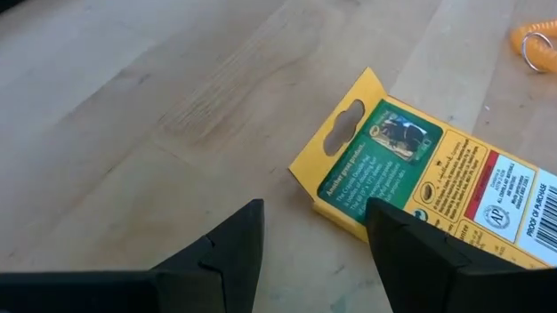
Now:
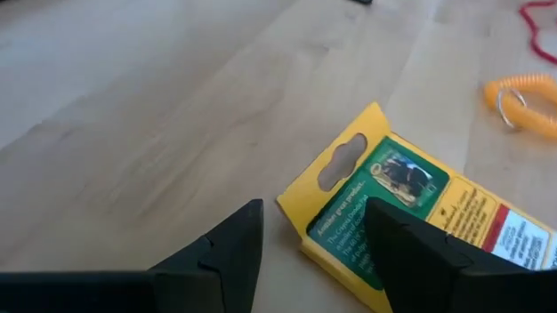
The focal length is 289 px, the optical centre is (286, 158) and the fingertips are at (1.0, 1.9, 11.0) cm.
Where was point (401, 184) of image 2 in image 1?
[399, 141]
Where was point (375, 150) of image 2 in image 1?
[372, 114]
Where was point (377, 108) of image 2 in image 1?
[371, 73]
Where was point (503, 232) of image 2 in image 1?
[493, 175]
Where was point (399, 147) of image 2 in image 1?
[394, 108]
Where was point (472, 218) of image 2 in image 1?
[465, 165]
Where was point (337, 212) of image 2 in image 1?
[343, 172]
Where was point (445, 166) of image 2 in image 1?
[438, 121]
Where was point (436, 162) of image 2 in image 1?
[430, 118]
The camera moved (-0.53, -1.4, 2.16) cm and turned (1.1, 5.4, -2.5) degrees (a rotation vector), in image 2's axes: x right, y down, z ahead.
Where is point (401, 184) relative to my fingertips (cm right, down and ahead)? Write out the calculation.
Same point in image 1: (399, 141)
Lens distortion: small
With the camera's turn undone = (399, 141) rotated by (-1.1, -5.4, 2.5) degrees = (369, 151)
Parallax in y = 151 - 184 = -33 px
Pixels from centre = 151 - 158 = -7 px
Depth = (focal length × move down - pixels from centre × move ahead) / parallax = (289 × (-1.4) - (-7) × 2.16) / (-33) = (-404.6 - (-15.12)) / (-33) = -389.48 / (-33) = 11.8 cm
Right of the camera = (x - centre x) × depth / focal length = (401 - 286) × 11.8 / 289 = 4.7 cm
Down from the camera = (y - centre y) × depth / focal length = (184 - 158) × 11.8 / 289 = 1.1 cm
Offset = (right, down, depth) - fingertips = (4.7, 1.1, 11.8) - (1.0, 1.9, 11.0) = (3.7, -0.8, 0.8) cm
Between the fingers? maybe
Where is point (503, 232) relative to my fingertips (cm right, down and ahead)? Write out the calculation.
Same point in image 1: (493, 175)
Lens distortion: small
With the camera's turn undone = (493, 175) rotated by (-1.1, -5.4, 2.5) degrees = (454, 187)
Parallax in x = 454 - 503 = -49 px
Pixels from centre = 454 - 286 = 168 px
Depth = (focal length × move right - pixels from centre × move ahead) / parallax = (289 × (-0.53) - 168 × 2.16) / (-49) = (-153.17 - 362.88) / (-49) = -516.05 / (-49) = 10.5 cm
Right of the camera = (x - centre x) × depth / focal length = (503 - 286) × 10.5 / 289 = 7.9 cm
Down from the camera = (y - centre y) × depth / focal length = (232 - 158) × 10.5 / 289 = 2.7 cm
Offset = (right, down, depth) - fingertips = (7.9, 2.7, 10.5) - (1.0, 1.9, 11.0) = (6.9, 0.8, -0.5) cm
Between the fingers? no
